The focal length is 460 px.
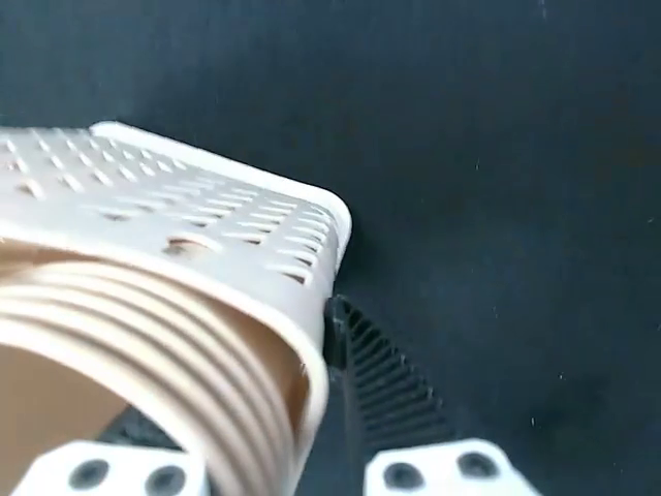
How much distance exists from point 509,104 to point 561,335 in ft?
0.428

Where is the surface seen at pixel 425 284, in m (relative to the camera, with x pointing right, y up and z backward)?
(0.047, -0.020, -0.259)

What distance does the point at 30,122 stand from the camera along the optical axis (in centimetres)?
25.0

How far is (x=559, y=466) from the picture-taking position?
27.3 cm

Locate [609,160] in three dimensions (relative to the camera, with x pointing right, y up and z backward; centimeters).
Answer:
(14.4, 4.7, -25.0)

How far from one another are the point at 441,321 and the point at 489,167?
89 mm

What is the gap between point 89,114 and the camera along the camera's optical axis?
0.820 ft

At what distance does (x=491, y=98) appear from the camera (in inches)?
9.74

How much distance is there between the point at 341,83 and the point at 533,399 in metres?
0.207

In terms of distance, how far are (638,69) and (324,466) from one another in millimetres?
279

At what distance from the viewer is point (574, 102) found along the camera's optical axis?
0.247 metres

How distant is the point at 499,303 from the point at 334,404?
4.33 inches

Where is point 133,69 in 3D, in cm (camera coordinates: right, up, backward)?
(-10.9, 9.4, -24.7)

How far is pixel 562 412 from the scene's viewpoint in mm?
269

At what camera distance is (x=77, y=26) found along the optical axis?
0.802 feet

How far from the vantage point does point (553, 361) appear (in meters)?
0.265

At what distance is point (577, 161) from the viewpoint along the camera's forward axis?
0.251m

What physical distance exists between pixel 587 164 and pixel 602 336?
0.315 ft
